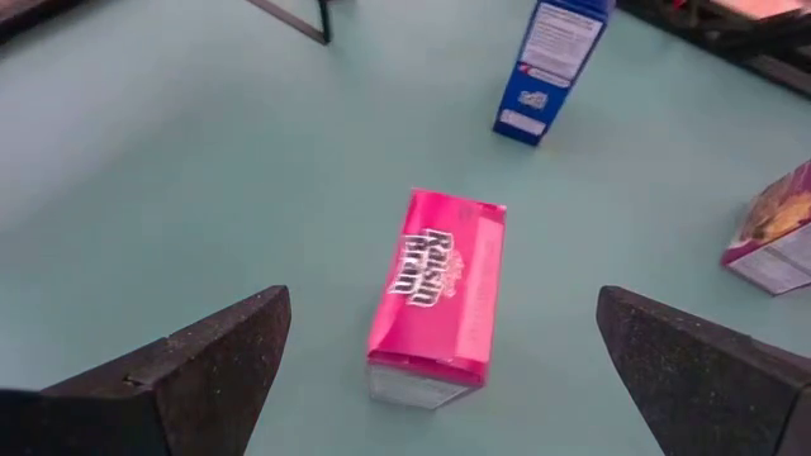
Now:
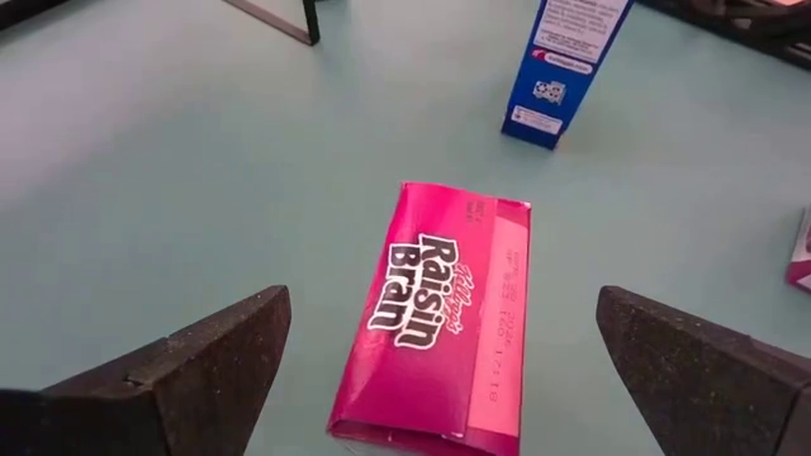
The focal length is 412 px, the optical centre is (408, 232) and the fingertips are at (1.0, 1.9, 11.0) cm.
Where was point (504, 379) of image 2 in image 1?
[481, 327]
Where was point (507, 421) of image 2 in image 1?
[481, 353]
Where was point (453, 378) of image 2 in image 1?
[446, 325]
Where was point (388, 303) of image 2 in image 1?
[404, 276]
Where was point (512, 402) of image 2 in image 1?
[485, 341]
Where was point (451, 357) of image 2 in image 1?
[446, 312]
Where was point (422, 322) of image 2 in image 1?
[427, 289]
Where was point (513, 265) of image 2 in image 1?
[491, 251]
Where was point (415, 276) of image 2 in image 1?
[422, 258]
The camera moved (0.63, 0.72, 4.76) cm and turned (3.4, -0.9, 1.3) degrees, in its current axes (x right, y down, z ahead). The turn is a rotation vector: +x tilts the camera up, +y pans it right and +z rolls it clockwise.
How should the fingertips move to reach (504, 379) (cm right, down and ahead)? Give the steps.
In image 1: (481, 327)
Lens distortion: small
With the camera's turn undone = (481, 327) rotated by (-3.4, 0.9, -1.3) degrees = (491, 352)
Shift in y = 352 - 379 = -27 px
Pixels from centre = 352 - 232 = 120 px
Depth = (focal length · move down - pixels from centre · move ahead) / shift = (412 · 0.72 - 120 · 4.76) / (-27) = (296.64 - 571.2) / (-27) = -274.56 / (-27) = 10.2 cm
Right of the camera = (x - centre x) · depth / focal length = (504 - 408) · 10.2 / 412 = 2.4 cm
Down from the camera = (y - centre y) · depth / focal length = (379 - 232) · 10.2 / 412 = 3.6 cm
From the fingertips = (right, down, depth) - fingertips = (2.4, 3.6, 10.2) - (1.0, 1.9, 11.0) = (1.4, 1.7, -0.8) cm
Between the fingers? maybe
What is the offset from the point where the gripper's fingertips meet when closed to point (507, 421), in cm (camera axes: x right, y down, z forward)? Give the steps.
In image 1: (481, 353)
Lens distortion: small
With the camera's turn undone = (481, 353) rotated by (-3.4, 0.9, -1.3) degrees = (492, 379)
Shift in y = 379 - 421 = -42 px
Pixels from centre = 379 - 232 = 147 px
Depth = (focal length · move down - pixels from centre · move ahead) / shift = (412 · 0.72 - 147 · 4.76) / (-42) = (296.64 - 699.72) / (-42) = -403.08 / (-42) = 9.6 cm
Right of the camera = (x - centre x) · depth / focal length = (507 - 408) · 9.6 / 412 = 2.3 cm
Down from the camera = (y - centre y) · depth / focal length = (421 - 232) · 9.6 / 412 = 4.4 cm
From the fingertips = (right, down, depth) - fingertips = (2.3, 4.4, 9.6) - (1.0, 1.9, 11.0) = (1.3, 2.5, -1.4) cm
Between the fingers? no
